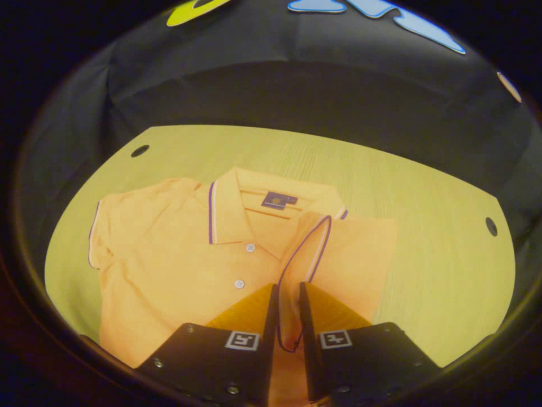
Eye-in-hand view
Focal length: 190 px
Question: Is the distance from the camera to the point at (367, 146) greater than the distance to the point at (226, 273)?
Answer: Yep.

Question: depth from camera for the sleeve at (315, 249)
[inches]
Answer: 6.7

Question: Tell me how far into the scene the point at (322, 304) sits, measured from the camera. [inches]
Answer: 4.0

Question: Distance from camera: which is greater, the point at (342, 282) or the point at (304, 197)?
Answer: point at (304, 197)

